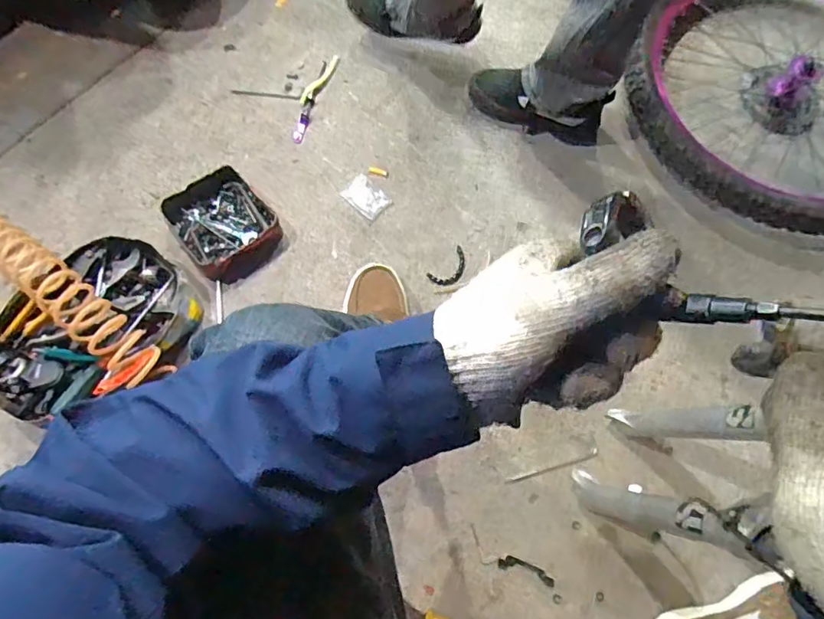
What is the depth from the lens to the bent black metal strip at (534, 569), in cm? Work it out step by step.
Opposite edges: (497, 559), (554, 581)
Real span across the line of sight ≈ 9.2 cm
Span in the image = √((554 − 497)² + (581 − 559)²) = 61 px
Focal length ≈ 540 px
Distance = focal length × real span ÷ span in the image = 540 × 9.2 ÷ 61 = 81.4 cm
